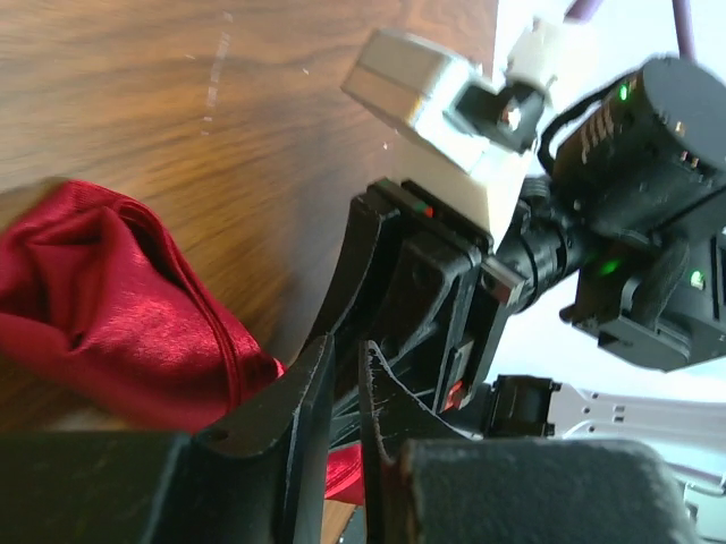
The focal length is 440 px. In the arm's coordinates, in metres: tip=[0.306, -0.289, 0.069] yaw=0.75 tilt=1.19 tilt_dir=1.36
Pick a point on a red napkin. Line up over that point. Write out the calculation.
Red napkin: pixel (109, 316)
Where the gripper would land: (209, 318)
Offset right in the picture ≈ -0.054 m
Offset up in the picture ≈ 0.023 m
Picture right, in the arm's axes = (cos(yaw), sin(yaw)) = (cos(0.75), sin(0.75)) = (0.732, 0.682)
Picture up, in the arm's axes = (-sin(yaw), cos(yaw)) = (-0.682, 0.732)
Move = offset right × picture right + offset up × picture up = -0.054 × (0.732, 0.682) + 0.023 × (-0.682, 0.732) = (-0.055, -0.020) m
Goal = tip + move = (0.306, -0.289) + (-0.055, -0.020) = (0.251, -0.309) m
Distance to move = √((-0.055)² + (-0.020)²) = 0.059 m
Already lined up (within 0.02 m)? 0.059 ≥ 0.02, so no
